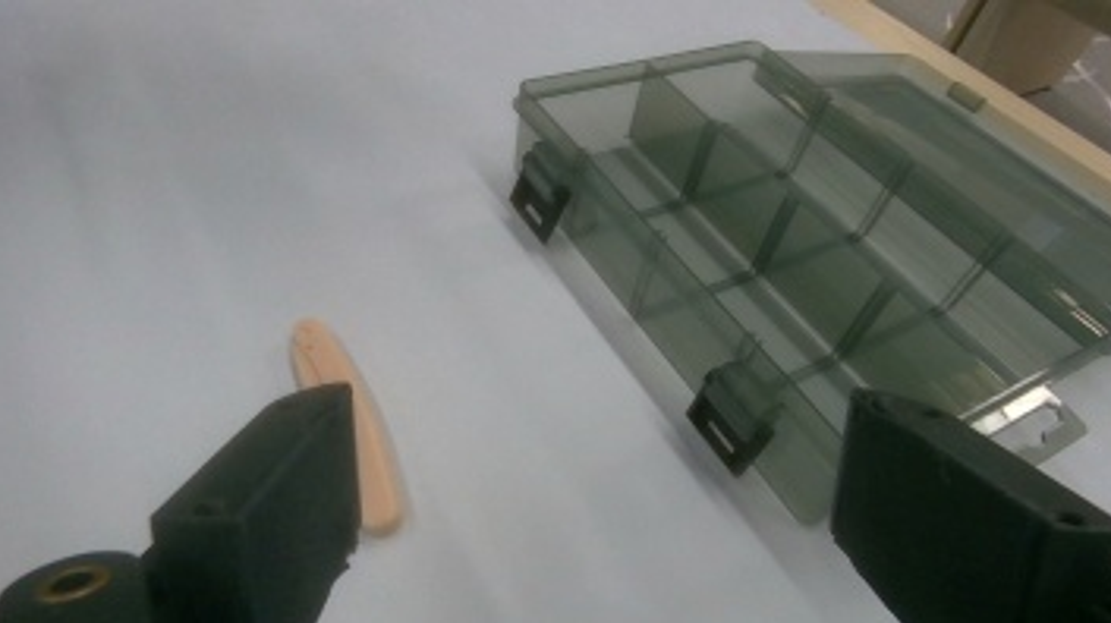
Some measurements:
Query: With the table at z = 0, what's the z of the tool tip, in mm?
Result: 96
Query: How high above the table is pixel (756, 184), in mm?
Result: 34
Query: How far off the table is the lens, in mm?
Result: 188
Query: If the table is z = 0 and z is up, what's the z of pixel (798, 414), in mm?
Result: 40
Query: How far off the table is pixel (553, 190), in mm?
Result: 28
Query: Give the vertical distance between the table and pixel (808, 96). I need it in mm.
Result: 35
